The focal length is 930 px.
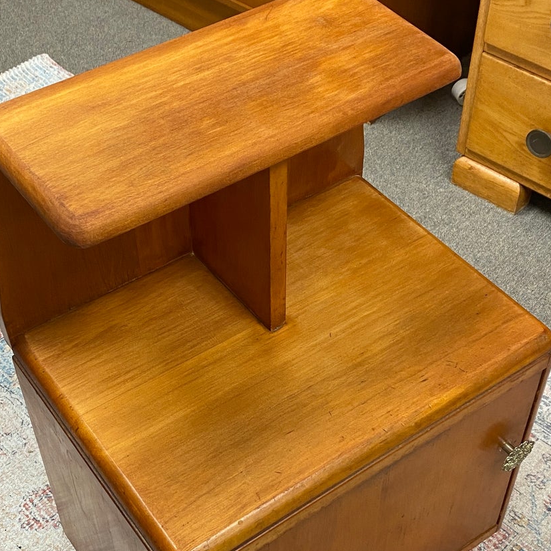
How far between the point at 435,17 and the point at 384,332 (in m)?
1.30

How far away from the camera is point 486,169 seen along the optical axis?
1.95 meters

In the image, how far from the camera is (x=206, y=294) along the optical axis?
3.55 ft

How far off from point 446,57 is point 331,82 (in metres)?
0.13

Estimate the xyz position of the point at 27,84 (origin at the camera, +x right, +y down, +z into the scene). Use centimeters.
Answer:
(-59, -46, 224)

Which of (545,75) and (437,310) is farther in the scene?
(545,75)

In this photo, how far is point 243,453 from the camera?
927 millimetres

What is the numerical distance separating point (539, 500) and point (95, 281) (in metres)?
0.79

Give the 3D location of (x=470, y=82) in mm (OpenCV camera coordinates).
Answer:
(378, -373, 1849)

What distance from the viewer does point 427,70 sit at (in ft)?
3.08

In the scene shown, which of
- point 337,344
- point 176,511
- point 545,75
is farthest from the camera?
point 545,75

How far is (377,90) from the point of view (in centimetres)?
91

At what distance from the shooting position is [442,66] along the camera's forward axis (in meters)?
0.95

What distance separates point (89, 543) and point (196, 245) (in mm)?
423

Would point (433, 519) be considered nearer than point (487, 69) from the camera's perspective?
Yes

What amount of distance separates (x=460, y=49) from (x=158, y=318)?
4.97 ft

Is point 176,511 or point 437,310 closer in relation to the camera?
point 176,511

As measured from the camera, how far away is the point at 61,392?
976mm

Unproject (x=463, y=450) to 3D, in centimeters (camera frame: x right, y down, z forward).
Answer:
(22, 21, 110)

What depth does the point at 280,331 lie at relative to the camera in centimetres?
105

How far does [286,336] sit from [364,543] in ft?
0.86

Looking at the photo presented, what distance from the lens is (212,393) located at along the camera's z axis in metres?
0.98

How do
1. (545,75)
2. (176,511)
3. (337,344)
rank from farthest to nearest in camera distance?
(545,75) > (337,344) > (176,511)
